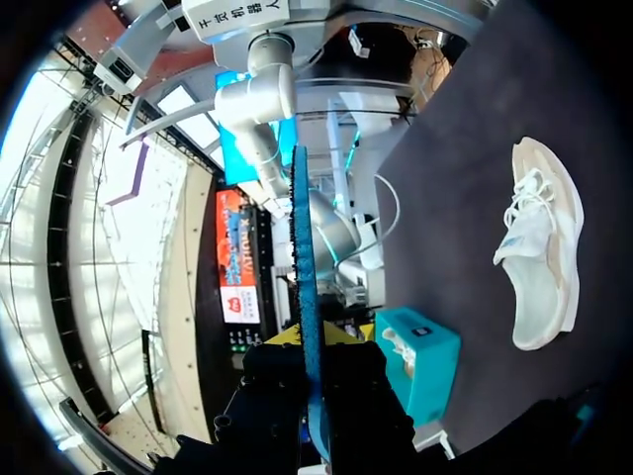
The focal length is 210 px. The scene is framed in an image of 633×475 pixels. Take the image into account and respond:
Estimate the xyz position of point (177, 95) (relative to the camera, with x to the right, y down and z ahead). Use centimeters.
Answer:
(-184.8, -198.2, 183.4)

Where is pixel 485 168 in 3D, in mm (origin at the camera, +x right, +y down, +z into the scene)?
(345, -149, 299)

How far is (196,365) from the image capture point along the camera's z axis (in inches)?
176.94

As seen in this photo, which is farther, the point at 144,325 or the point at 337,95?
the point at 144,325

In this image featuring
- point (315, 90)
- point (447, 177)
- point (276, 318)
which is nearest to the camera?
point (447, 177)

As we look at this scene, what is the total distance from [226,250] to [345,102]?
5.798 m

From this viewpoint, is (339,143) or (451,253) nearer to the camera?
(451,253)

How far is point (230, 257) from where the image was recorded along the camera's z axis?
645.2cm

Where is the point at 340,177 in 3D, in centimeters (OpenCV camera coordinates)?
(29.5, -73.2, 227.7)

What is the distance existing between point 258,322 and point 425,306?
6.863 meters

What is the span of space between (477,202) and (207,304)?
654.5 centimetres

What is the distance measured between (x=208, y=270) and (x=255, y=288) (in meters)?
1.673

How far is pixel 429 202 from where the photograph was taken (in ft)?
1.827

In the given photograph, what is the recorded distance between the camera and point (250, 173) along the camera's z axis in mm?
1616

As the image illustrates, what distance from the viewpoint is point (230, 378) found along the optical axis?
18.710 feet

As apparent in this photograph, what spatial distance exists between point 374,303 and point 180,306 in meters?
4.906

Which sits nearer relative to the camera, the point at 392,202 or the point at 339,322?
the point at 339,322

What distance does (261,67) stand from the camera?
342 mm

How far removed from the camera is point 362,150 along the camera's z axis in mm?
3899

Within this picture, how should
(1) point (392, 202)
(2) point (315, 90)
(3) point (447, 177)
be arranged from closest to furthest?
(3) point (447, 177) < (1) point (392, 202) < (2) point (315, 90)

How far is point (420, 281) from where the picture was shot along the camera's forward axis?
0.650m

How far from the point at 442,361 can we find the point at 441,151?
0.544 m

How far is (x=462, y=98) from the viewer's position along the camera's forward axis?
11.57 inches
